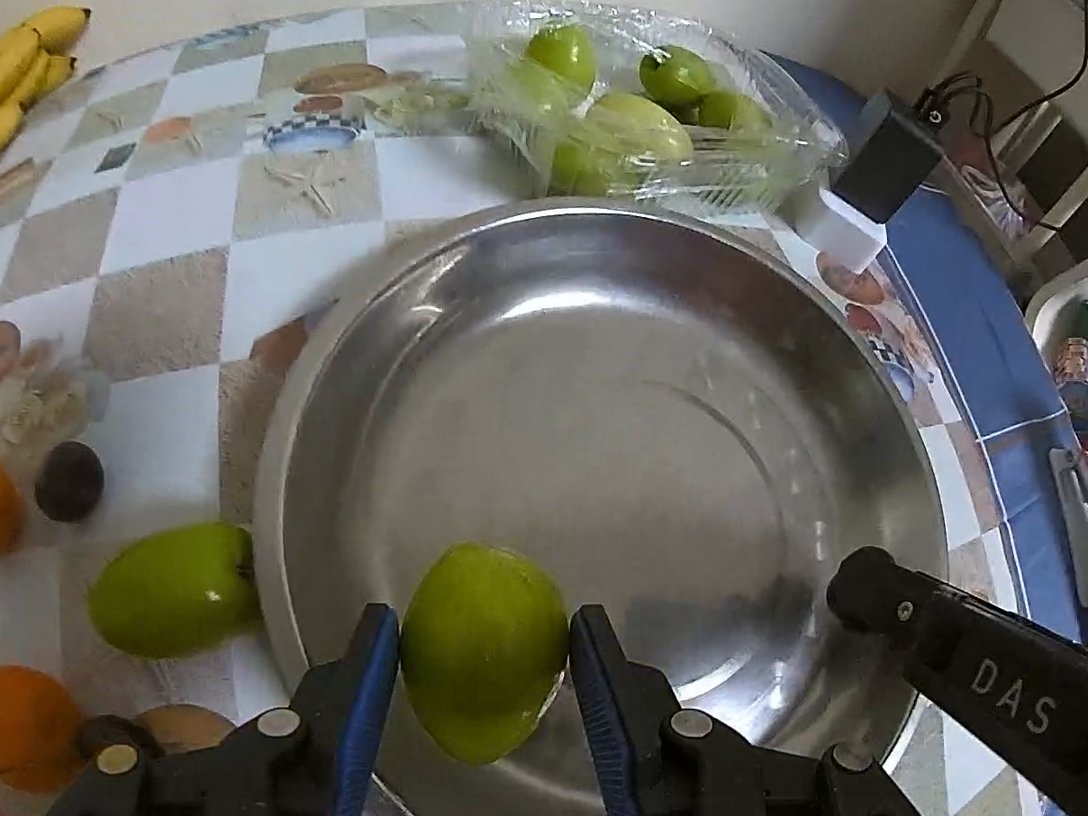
<question>If I'm facing the camera, should I look to my right or left of the dark fruit near (69, 483) to find the green fruit near (485, 625)?
Options: right | left</question>
<answer>left</answer>
<question>Taking the top-left corner as the origin, which would have the minimum y pixel coordinate, the dark fruit near (69, 483) or the green fruit near (485, 625)?
Options: the dark fruit | the green fruit</question>
<answer>the dark fruit</answer>
<question>From the camera's view, the green fruit near (485, 625) is not on which side of the dark fruit near (69, 483): left or right?
Options: right | left</question>
<answer>left</answer>
<question>Sweeping a ruler's edge top-to-bottom across the picture, which object does it meet first, the dark fruit near (69, 483) or the green fruit near (485, 625)?
Options: the green fruit | the dark fruit</question>
<answer>the dark fruit</answer>
